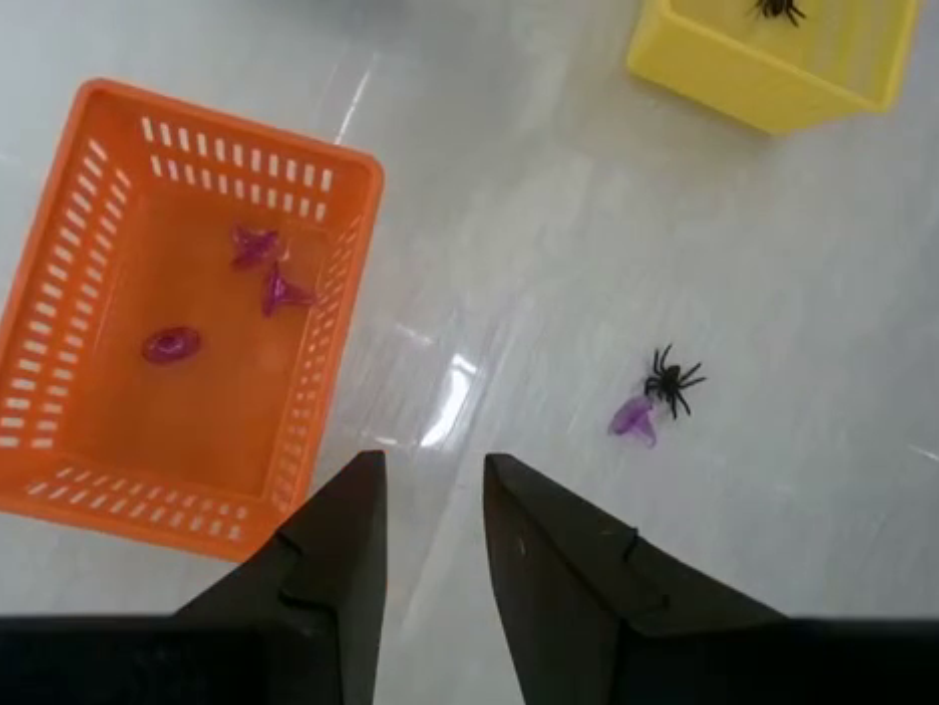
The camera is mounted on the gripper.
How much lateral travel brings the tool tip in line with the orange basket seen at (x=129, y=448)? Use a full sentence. Lining my fingers up with the orange basket seen at (x=129, y=448) takes a sideways move of 11.5 centimetres to the left.
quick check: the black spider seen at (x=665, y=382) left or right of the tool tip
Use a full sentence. Horizontally, the black spider seen at (x=665, y=382) is offset from the gripper to the right.
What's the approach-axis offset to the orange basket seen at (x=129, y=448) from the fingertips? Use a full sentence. The forward distance from the fingertips along the tool axis to the orange basket seen at (x=129, y=448) is 14.6 centimetres.
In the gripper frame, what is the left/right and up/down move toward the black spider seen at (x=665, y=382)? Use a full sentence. Aligning the claw with the black spider seen at (x=665, y=382) in the gripper's own frame takes 12.5 centimetres to the right and 5.6 centimetres down.
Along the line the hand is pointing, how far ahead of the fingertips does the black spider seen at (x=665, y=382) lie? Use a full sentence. The black spider seen at (x=665, y=382) lies ahead of the gripper tips, along the gripper axis, by 19.1 centimetres.
